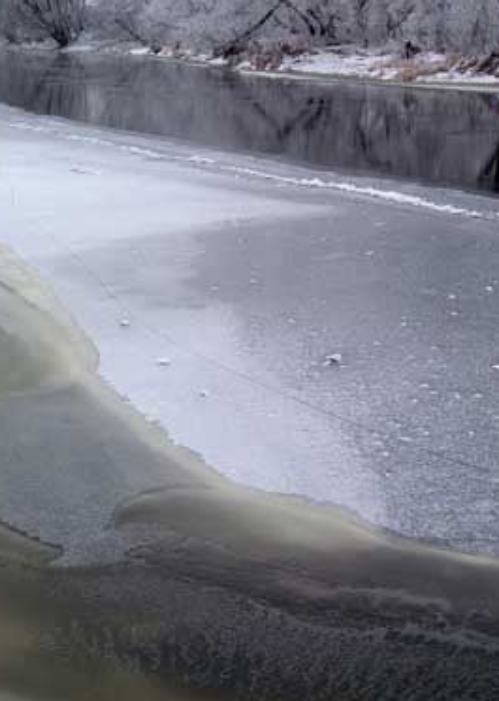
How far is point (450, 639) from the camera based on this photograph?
4.32m

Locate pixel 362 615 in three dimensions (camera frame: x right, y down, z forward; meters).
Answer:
(0.52, 1.21, 4.48)

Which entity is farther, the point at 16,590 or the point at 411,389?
the point at 411,389

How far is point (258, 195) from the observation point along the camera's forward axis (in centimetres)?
1408

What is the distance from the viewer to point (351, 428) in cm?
621

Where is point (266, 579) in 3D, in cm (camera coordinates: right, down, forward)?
(8, 112, 474)

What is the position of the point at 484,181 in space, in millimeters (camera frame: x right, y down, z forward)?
(3834, -2755, 15539)

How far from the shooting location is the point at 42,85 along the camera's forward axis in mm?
36802

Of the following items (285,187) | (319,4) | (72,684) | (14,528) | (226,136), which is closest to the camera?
(72,684)

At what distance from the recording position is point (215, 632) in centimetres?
437

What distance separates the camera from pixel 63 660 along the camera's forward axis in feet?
13.7

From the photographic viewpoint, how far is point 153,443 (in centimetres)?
607

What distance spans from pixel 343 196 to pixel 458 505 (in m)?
9.16

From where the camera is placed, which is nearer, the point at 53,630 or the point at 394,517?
the point at 53,630

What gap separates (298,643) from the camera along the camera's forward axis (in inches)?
169

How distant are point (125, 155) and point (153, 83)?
19.3m

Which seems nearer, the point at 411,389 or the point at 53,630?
the point at 53,630

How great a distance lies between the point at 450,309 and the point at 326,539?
4042 millimetres

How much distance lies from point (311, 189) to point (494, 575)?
1048 cm

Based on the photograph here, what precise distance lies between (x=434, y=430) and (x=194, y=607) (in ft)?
7.60

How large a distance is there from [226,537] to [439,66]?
3202cm

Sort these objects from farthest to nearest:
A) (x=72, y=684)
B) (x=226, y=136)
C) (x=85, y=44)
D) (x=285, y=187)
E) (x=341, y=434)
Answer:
(x=85, y=44)
(x=226, y=136)
(x=285, y=187)
(x=341, y=434)
(x=72, y=684)

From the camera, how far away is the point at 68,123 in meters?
23.9
